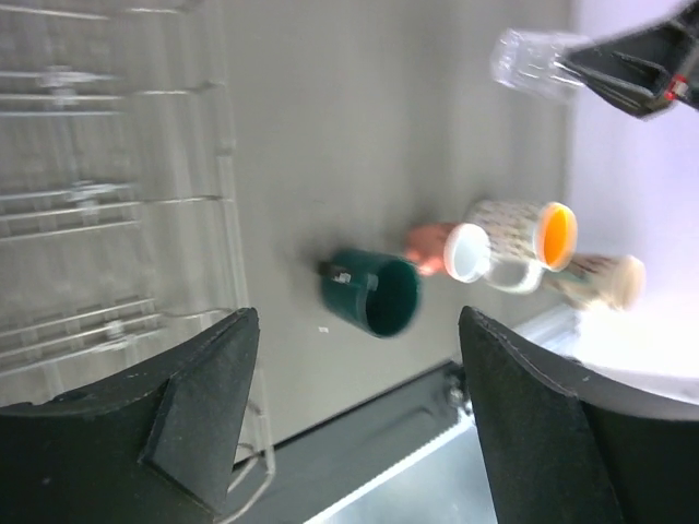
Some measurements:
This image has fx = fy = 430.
Is the dish rack at <122, 261> neither right of the centre nor in the exact middle of the photo?
Options: yes | no
yes
Facing the same way as the lens, would the dish rack at <122, 261> be off to your right or left?
Options: right | left
left
